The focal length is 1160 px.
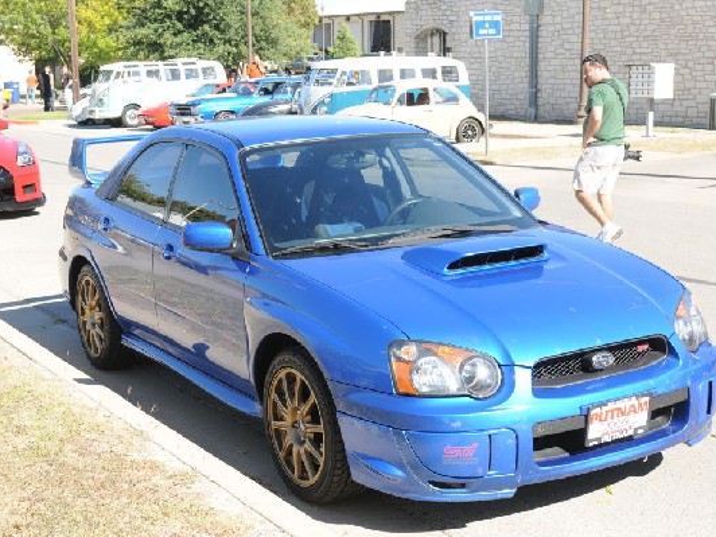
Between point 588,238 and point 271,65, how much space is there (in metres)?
47.4

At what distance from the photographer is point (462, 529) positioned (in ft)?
15.2

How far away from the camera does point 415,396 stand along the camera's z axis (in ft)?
14.2

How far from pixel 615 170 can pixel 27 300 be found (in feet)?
18.2

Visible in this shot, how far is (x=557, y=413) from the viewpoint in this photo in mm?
4322

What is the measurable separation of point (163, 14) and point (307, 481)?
1794 inches

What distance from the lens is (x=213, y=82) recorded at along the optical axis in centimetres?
3600

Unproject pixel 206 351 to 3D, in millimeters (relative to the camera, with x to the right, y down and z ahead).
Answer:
(-749, 413, 5761)

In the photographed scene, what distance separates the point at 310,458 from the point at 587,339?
4.12 ft

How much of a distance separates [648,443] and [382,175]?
6.66ft

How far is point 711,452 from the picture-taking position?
17.8ft

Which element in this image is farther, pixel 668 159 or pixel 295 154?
pixel 668 159

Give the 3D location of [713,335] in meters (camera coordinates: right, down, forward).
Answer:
(2.35, 0.44, 7.65)

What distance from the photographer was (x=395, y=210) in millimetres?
5697

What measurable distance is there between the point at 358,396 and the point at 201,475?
0.89 metres

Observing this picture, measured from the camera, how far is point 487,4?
38.2 meters

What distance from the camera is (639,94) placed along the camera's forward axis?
27.8m

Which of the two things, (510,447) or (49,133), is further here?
(49,133)

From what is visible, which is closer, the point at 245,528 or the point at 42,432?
the point at 245,528

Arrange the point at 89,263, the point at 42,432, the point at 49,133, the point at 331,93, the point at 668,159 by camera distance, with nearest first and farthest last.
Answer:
the point at 42,432
the point at 89,263
the point at 668,159
the point at 331,93
the point at 49,133

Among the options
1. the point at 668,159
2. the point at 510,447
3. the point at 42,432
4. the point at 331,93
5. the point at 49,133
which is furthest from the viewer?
the point at 49,133

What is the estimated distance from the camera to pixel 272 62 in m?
51.0

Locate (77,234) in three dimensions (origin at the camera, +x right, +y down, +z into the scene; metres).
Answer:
(-1.77, -0.21, 7.35)
